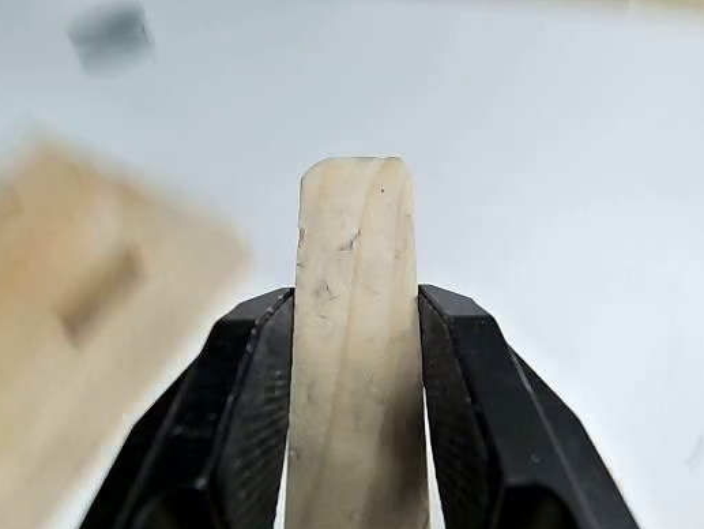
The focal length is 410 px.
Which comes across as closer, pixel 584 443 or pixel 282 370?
pixel 584 443

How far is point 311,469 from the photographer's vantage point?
7.9cm

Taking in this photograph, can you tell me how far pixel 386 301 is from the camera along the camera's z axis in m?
0.091

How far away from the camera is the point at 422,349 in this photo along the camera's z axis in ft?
0.280

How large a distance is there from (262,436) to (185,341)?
0.117 metres

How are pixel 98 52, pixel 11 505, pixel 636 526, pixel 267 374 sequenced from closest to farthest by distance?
1. pixel 636 526
2. pixel 267 374
3. pixel 11 505
4. pixel 98 52

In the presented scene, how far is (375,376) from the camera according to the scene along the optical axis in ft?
0.272

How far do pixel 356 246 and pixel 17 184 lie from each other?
23.5 centimetres

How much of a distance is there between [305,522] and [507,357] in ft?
0.163

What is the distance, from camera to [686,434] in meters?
0.135

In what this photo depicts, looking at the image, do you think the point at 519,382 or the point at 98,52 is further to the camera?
the point at 98,52

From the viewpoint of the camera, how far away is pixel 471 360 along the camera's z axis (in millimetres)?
64

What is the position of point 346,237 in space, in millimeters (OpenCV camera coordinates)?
(-1, -6, 100)

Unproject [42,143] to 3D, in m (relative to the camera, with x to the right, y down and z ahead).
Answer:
(-0.187, -0.072, 0.253)

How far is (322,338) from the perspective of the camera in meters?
0.087

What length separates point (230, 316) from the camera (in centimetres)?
7.8

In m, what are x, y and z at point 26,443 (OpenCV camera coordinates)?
(-0.119, 0.065, 0.147)

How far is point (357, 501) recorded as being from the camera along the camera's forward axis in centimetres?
7.7

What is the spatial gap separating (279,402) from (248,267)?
4.72 inches

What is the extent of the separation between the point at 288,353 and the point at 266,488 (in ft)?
0.086

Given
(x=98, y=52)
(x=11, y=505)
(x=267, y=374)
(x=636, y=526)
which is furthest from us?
(x=98, y=52)
